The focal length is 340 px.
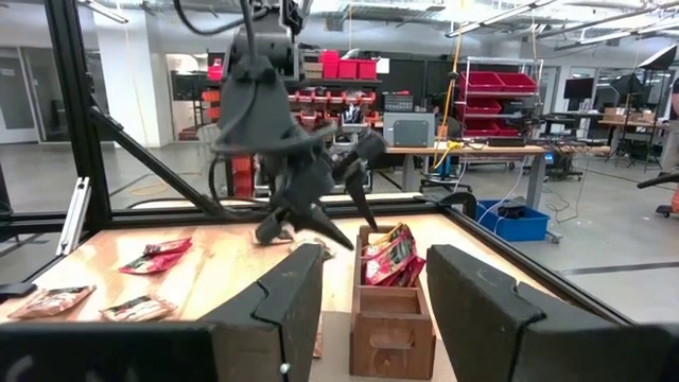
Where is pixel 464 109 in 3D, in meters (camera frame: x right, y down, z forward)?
(1.249, -0.835, 3.462)

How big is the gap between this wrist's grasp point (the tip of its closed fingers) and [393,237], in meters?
0.346

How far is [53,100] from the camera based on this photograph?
14.209 feet

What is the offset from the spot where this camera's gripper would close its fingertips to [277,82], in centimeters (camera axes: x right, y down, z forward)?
(-6.6, -11.4, 18.9)

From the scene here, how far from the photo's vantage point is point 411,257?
0.422 metres

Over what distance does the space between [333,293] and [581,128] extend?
4.882 m

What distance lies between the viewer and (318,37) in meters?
4.375

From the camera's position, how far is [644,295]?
2.120 meters

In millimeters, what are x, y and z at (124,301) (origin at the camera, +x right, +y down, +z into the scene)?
(-285, 145, 448)

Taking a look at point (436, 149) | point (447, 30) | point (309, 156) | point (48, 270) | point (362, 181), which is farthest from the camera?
point (447, 30)

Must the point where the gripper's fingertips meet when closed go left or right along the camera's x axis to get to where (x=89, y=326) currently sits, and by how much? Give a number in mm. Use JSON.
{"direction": "left", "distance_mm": 36}

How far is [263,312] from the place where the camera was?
60 mm

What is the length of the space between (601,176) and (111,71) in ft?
22.373

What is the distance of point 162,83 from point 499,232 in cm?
421.5

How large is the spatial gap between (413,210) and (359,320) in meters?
0.513

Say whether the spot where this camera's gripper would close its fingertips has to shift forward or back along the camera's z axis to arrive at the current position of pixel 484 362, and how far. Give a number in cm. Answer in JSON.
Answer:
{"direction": "back", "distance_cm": 3.9}

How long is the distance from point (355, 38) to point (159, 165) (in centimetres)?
428.9

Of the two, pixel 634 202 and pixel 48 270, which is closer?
pixel 48 270

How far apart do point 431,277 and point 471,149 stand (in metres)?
2.391

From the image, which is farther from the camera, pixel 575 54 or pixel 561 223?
pixel 575 54

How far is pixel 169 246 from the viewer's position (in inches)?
23.77

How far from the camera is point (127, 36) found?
13.261ft

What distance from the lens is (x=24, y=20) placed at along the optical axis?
3.956m

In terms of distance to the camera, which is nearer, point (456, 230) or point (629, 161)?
point (456, 230)

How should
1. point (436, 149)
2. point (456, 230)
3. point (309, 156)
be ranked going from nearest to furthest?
1. point (309, 156)
2. point (456, 230)
3. point (436, 149)

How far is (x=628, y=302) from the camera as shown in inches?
80.43

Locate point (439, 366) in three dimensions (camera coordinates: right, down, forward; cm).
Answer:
(10.1, 17.9, 34.9)
